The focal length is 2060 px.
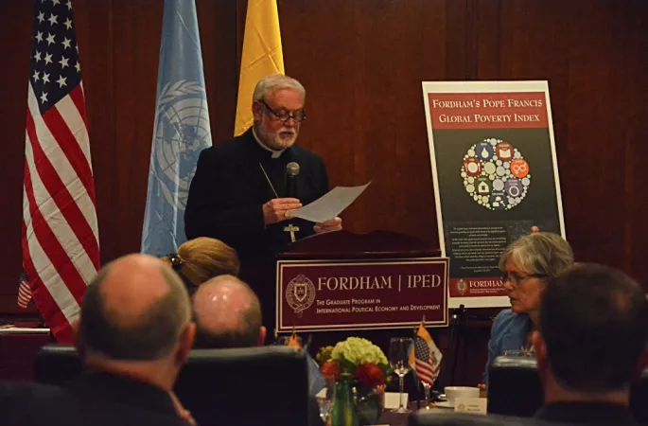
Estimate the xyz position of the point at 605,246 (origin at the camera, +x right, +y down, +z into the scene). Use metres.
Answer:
(1.79, 0.21, 13.11)

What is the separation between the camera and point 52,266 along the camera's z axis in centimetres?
1001

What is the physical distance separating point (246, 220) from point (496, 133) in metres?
3.80

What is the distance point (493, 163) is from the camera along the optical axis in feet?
39.4

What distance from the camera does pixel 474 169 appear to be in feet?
39.3

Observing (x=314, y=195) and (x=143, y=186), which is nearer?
(x=314, y=195)

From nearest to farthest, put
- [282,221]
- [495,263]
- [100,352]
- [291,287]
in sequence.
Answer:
1. [100,352]
2. [291,287]
3. [282,221]
4. [495,263]

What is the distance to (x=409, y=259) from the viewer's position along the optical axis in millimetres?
6804

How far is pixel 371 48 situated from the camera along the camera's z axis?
1282 centimetres

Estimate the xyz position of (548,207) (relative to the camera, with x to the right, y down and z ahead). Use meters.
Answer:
(1.30, -0.03, 11.99)

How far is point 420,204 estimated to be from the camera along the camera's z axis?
12.9 metres

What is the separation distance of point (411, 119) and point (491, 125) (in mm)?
888

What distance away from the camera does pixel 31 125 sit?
1033 cm

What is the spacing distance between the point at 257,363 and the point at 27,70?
8.75 meters

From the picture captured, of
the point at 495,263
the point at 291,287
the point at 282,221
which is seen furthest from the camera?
the point at 495,263

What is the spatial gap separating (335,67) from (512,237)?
174cm

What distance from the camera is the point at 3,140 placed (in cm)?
1262

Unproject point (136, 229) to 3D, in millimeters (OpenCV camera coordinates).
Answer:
(-1148, 101, 12621)

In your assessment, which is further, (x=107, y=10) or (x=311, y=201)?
(x=107, y=10)

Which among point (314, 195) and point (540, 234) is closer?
point (540, 234)

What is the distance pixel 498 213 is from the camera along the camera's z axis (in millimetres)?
11910

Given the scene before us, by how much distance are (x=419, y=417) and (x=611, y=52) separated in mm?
10248

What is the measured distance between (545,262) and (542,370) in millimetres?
4161
